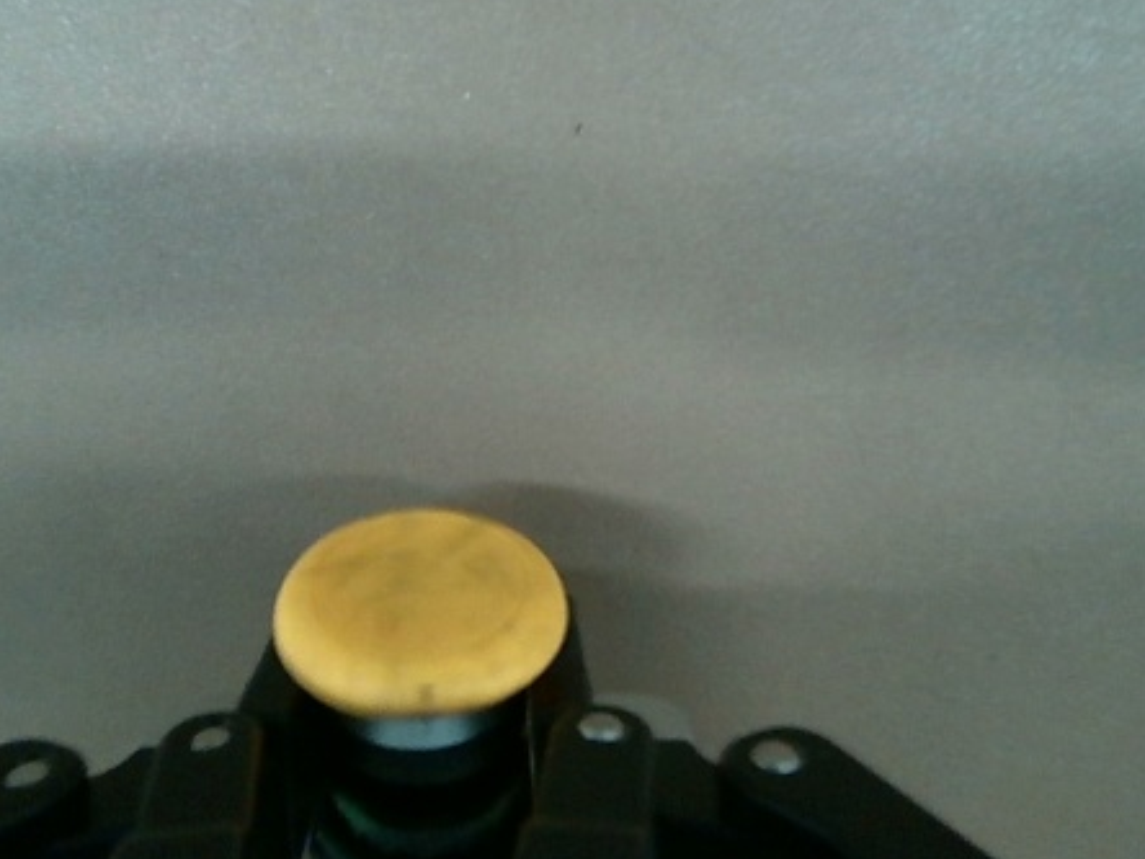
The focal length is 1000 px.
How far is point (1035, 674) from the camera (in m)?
0.16
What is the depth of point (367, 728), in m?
0.12
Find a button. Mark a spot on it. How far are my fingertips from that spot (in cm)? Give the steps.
Where the fingertips would meet: at (430, 648), depth ≈ 16.4 cm
Button: at (424, 610), depth ≈ 13.3 cm
Ahead = object depth - fingertip depth = 13.3 - 16.4 = -3.1 cm
Right of the fingertips ≈ 0.1 cm
Down from the fingertips ≈ -1.7 cm
Total distance = √(ahead² + right² + down²) = √((-3.1)² + 0.1² + (-1.7)²) = 3.5 cm
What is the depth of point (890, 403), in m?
0.16
